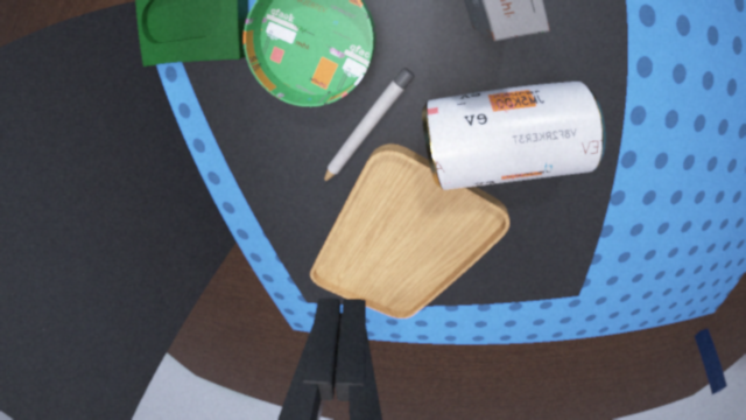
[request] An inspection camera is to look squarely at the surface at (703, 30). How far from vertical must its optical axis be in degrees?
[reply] 0
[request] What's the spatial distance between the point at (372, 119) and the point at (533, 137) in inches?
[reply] 4.9
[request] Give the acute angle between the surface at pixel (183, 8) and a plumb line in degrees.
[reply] 90
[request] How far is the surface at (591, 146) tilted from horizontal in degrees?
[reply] 2
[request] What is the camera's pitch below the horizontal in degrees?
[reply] 50
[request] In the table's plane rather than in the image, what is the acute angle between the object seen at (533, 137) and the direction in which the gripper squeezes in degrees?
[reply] 19
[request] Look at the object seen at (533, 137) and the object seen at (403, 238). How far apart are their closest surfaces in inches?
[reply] 0.4
